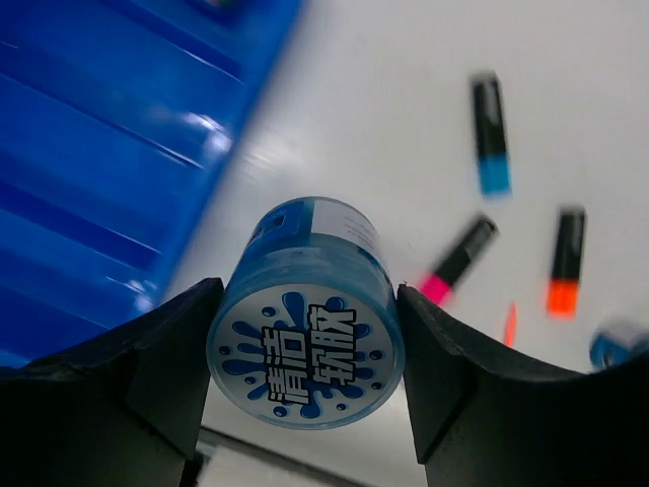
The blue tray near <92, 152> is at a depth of 32.1 centimetres.
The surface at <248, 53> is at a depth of 32.4 centimetres.
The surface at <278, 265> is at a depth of 11.9 centimetres.
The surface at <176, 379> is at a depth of 10.3 centimetres.
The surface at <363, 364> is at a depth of 12.4 centimetres.
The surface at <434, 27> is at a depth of 34.2 centimetres.
